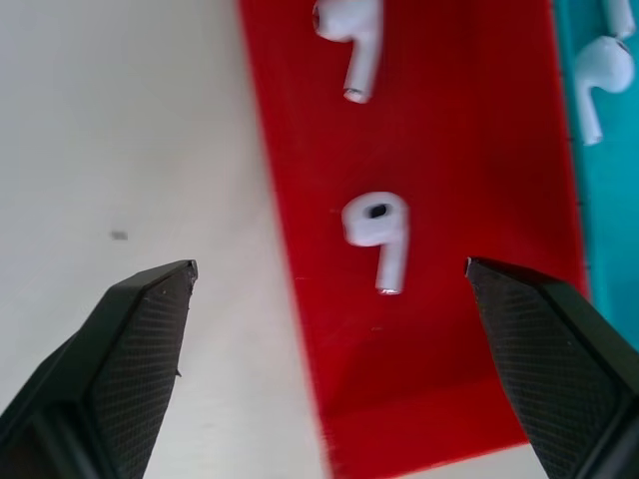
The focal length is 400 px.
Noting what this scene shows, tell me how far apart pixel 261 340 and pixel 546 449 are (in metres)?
0.092

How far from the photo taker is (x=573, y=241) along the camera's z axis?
0.128 meters

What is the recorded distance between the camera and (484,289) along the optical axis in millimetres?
94

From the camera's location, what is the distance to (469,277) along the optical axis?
0.101 meters

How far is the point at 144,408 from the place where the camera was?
71 millimetres

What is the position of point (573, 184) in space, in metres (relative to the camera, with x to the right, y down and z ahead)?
(0.085, -0.018, 0.127)

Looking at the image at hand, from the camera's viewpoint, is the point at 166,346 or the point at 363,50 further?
the point at 363,50

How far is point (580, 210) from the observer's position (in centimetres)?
12.8

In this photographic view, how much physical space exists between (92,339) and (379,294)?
0.108 m

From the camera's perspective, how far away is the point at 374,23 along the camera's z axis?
0.463 feet

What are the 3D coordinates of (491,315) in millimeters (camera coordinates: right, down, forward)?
(41, 18, 91)

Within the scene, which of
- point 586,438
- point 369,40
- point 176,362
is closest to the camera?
point 586,438

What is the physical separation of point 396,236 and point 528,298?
74 millimetres

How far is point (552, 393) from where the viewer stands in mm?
69

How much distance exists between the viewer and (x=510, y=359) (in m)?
0.082

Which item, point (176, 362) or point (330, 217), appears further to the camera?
point (330, 217)
